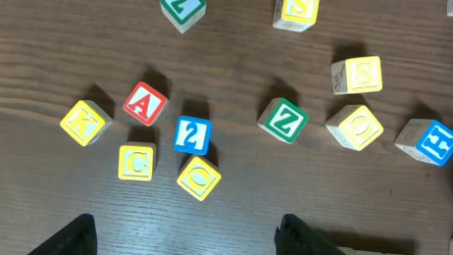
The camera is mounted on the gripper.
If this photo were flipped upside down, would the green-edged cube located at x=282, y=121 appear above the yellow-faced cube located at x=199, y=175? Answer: no
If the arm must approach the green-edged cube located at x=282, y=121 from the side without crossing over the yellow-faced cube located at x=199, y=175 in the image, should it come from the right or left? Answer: right
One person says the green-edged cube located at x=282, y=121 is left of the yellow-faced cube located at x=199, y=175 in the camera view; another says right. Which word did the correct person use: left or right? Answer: right
